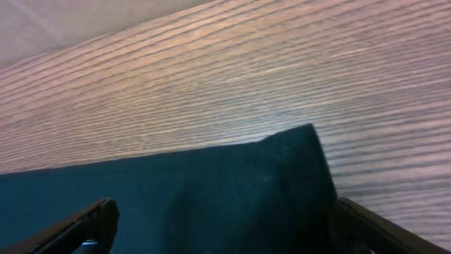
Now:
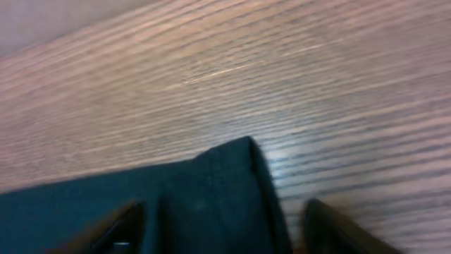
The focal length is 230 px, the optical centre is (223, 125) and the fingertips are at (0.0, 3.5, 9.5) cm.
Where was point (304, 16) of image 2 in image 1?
[351, 22]
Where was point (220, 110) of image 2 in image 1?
[277, 101]
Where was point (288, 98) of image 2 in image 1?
[337, 94]
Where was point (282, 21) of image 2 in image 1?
[330, 25]
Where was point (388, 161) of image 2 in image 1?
[423, 148]
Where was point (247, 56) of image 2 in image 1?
[300, 56]
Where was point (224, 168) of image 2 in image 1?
[292, 149]
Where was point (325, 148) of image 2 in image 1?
[369, 136]
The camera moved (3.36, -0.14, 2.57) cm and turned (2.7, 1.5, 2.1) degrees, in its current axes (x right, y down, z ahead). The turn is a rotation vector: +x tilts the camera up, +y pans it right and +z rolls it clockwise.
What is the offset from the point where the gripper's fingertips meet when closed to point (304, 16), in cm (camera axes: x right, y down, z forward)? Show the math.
Same point in image 1: (351, 22)
Lens distortion: small
With the camera's turn undone = (351, 22) rotated by (-2.7, -1.5, -2.1) degrees = (337, 32)
Disparity in x = 337 - 304 = 33 px
Pixels from centre = 337 - 223 = 114 px
Depth = (focal length · move right - pixels from centre · move ahead) / disparity = (230 · 3.36 - 114 · 2.57) / 33 = (772.8 - 292.98) / 33 = 479.82 / 33 = 14.5 cm
Right of the camera = (x - centre x) · depth / focal length = (304 - 223) · 14.5 / 230 = 5.1 cm
Down from the camera = (y - centre y) · depth / focal length = (16 - 125) · 14.5 / 230 = -6.9 cm
From the fingertips = (right, down, depth) - fingertips = (5.1, -6.9, 14.5) - (0.0, 3.5, 9.5) = (5.1, -10.4, 5.0) cm
If I closed now, would that point be between the fingertips? no
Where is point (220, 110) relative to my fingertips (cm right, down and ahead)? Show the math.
Same point in image 1: (277, 101)
Lens distortion: small
With the camera's turn undone = (277, 101) rotated by (-2.7, -1.5, -2.1) degrees = (270, 110)
Disparity in x = 270 - 220 = 50 px
Pixels from centre = 270 - 223 = 47 px
Depth = (focal length · move right - pixels from centre · move ahead) / disparity = (230 · 3.36 - 47 · 2.57) / 50 = (772.8 - 120.79) / 50 = 652.01 / 50 = 13.0 cm
Right of the camera = (x - centre x) · depth / focal length = (220 - 223) · 13.0 / 230 = -0.2 cm
Down from the camera = (y - centre y) · depth / focal length = (110 - 125) · 13.0 / 230 = -0.8 cm
From the fingertips = (right, down, depth) - fingertips = (-0.2, -0.8, 13.0) - (0.0, 3.5, 9.5) = (-0.2, -4.3, 3.5) cm
If I closed now, would that point be between the fingertips? no
